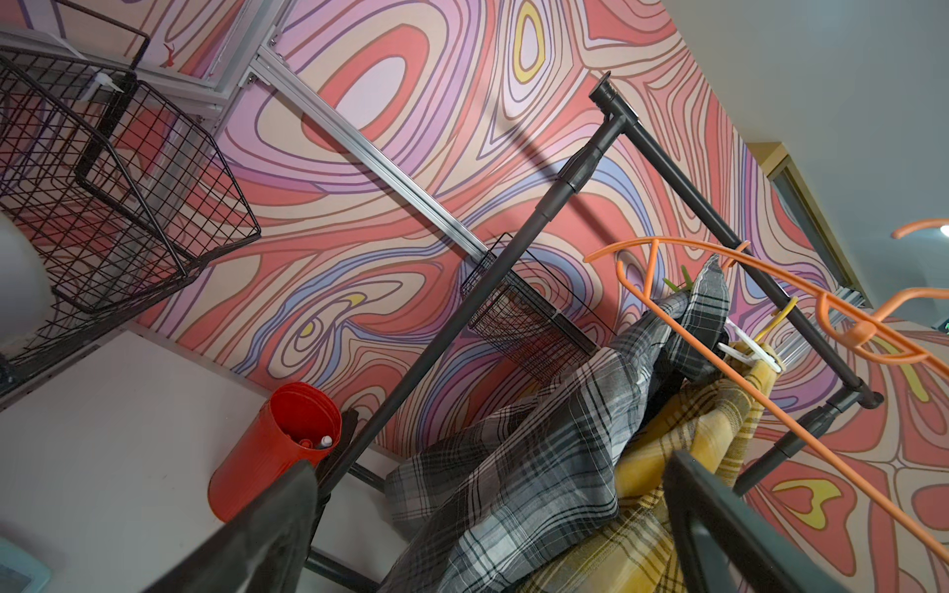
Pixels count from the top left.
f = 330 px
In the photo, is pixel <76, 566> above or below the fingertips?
Below.
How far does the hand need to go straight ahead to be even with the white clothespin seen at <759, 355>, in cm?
24.6cm.
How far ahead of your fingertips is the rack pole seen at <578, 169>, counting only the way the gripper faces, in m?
0.342m.
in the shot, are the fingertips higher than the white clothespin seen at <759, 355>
No.
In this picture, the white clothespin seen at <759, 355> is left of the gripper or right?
Right.
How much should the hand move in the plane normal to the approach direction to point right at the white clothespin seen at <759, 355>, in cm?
Right by 32.5cm, then down by 14.4cm.
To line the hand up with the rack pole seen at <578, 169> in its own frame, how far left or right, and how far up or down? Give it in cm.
Right by 11.9cm, then up by 3.3cm.
